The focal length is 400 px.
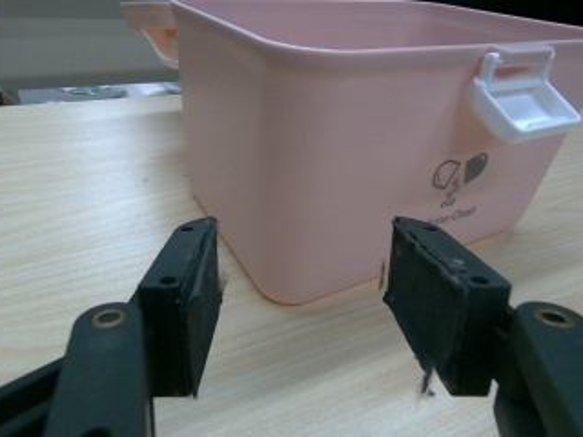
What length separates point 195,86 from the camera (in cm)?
21.6

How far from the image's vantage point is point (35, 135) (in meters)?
0.354

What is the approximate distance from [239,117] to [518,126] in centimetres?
11.3

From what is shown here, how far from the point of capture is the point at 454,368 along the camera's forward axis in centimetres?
7.7

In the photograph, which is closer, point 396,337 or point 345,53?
point 345,53

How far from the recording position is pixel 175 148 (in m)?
0.355

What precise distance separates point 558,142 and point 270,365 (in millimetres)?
213

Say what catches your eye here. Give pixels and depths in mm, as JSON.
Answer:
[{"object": "white latch", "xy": [521, 95], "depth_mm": 172}]

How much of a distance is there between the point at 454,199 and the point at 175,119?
302mm

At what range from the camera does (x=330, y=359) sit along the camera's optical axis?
18.4cm

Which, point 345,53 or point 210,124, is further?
point 210,124

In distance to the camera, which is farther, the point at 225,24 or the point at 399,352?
the point at 399,352

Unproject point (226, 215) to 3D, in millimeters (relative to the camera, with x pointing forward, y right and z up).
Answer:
(226, -37, 2)

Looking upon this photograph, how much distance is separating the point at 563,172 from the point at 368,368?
1.042 feet

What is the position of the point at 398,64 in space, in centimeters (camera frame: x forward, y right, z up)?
(14.4, 3.8, 5.6)

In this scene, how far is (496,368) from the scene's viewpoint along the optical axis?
0.074 m

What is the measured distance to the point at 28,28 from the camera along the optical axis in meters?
1.282

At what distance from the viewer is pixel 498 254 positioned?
0.258 metres
